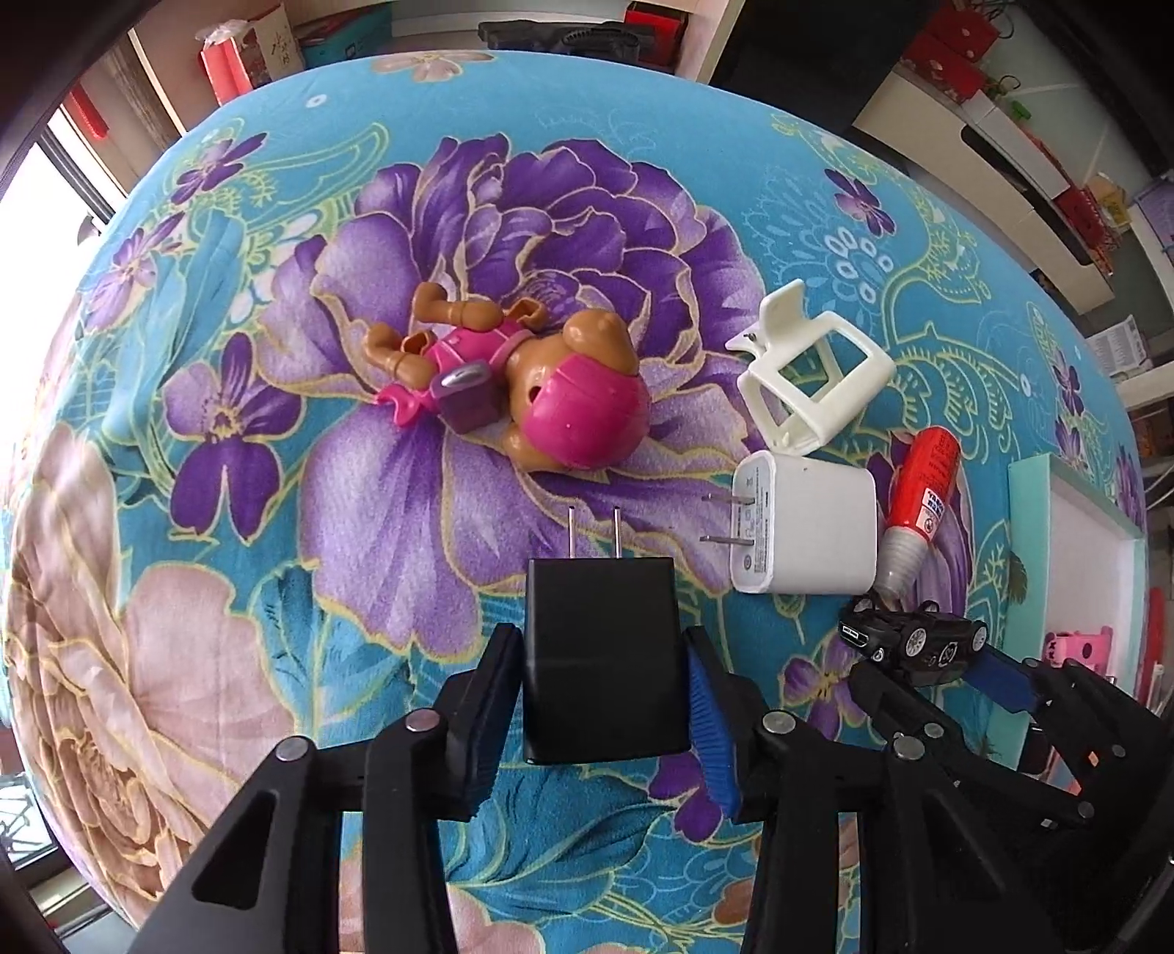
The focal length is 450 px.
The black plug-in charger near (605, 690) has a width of 3.8 cm.
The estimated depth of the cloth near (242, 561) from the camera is 11.3 cm.
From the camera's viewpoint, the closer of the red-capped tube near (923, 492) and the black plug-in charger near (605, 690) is the black plug-in charger.
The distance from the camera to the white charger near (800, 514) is 11.8 cm.
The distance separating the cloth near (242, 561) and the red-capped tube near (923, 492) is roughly 24.2 cm.
